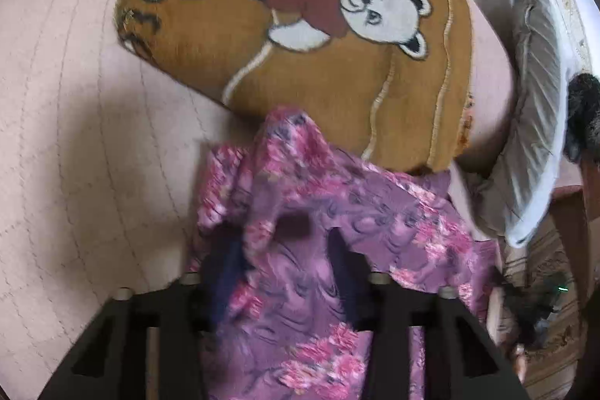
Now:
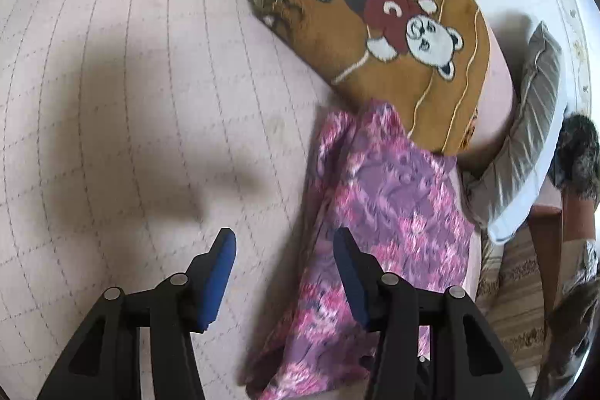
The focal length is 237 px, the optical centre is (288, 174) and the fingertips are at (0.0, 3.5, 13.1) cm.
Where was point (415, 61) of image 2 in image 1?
[362, 42]
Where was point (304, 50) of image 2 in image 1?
[170, 68]
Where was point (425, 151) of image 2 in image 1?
[394, 173]
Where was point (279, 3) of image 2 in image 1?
[129, 20]
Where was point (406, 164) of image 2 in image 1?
[361, 202]
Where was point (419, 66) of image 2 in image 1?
[370, 47]
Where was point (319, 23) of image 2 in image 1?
[183, 26]
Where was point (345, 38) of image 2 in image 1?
[227, 35]
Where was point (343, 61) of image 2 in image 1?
[225, 67]
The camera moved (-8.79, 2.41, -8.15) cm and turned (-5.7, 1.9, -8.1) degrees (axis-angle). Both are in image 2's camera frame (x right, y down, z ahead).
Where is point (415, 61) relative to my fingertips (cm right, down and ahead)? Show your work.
In image 1: (362, 42)
Lens distortion: too large to triangulate
Depth ≈ 23.1 cm
Right of the camera ≈ 15.3 cm
Down from the camera ≈ -13.5 cm
Offset = (right, down, depth) - fingertips = (15.3, -13.5, 23.1) - (0.0, 3.5, 13.1) = (15.3, -17.0, 10.0) cm
Is that point where the fingertips would close? no
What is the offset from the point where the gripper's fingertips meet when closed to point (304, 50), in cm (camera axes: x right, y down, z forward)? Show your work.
In image 1: (170, 68)
Lens distortion: too large to triangulate
Depth ≈ 21.7 cm
Right of the camera ≈ 1.6 cm
Down from the camera ≈ -12.6 cm
Offset = (right, down, depth) - fingertips = (1.6, -12.6, 21.7) - (0.0, 3.5, 13.1) = (1.6, -16.1, 8.6) cm
Is that point where the fingertips would close? no
